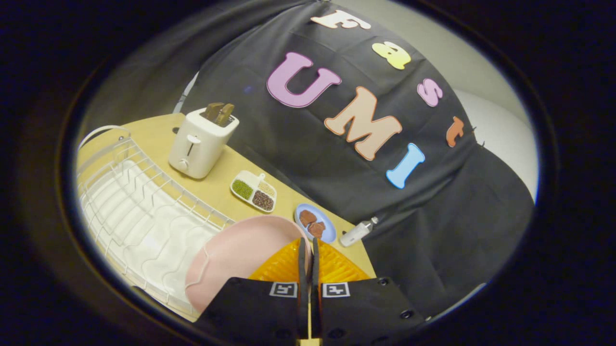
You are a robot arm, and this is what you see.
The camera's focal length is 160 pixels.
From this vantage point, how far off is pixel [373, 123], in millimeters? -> 685 mm
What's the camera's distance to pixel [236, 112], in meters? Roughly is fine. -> 0.62 m
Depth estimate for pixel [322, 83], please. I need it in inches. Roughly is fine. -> 23 in
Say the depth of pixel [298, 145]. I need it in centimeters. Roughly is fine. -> 72 cm
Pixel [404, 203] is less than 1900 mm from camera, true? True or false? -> true
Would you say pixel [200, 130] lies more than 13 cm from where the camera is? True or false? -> true
